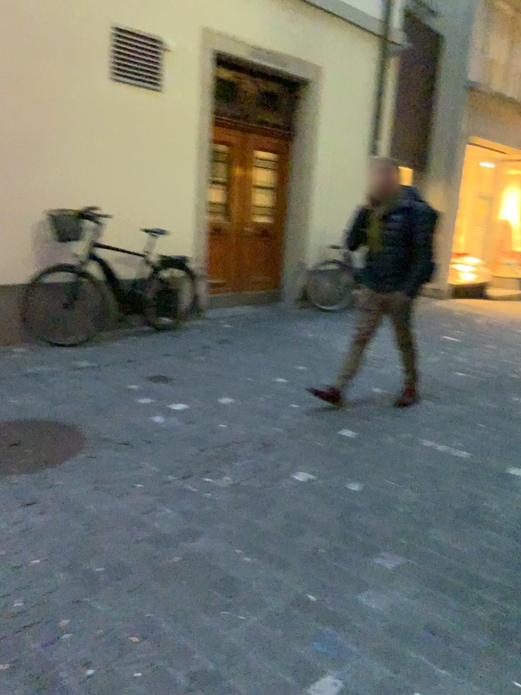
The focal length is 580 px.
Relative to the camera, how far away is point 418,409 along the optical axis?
3947 millimetres

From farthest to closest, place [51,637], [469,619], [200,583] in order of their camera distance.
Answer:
[200,583]
[469,619]
[51,637]

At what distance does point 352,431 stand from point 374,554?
1332 mm

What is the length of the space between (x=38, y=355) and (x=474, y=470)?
11.2 ft

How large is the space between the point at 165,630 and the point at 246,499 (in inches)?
34.8

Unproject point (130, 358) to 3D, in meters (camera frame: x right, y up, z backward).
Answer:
(-1.07, -0.15, -4.78)

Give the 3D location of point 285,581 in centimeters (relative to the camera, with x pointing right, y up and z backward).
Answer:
(9, -84, -202)

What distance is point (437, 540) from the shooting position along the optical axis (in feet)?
7.58

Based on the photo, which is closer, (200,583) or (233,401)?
(200,583)

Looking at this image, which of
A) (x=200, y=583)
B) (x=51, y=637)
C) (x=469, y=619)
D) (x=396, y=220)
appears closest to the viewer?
(x=51, y=637)

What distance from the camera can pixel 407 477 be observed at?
288 cm

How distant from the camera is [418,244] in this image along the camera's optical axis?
151 inches

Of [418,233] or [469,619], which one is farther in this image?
[418,233]

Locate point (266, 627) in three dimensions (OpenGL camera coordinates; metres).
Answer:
(0.02, -0.89, -1.80)

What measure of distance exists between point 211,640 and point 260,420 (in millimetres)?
1934

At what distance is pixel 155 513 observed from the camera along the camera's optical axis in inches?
97.3

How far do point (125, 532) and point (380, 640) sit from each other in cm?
108

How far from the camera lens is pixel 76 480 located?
2756 mm

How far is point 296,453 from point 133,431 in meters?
0.96

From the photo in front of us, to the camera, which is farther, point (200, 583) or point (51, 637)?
point (200, 583)

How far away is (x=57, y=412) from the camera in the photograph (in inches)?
141

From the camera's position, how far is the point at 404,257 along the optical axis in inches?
150

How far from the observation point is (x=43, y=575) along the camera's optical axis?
2.04 m
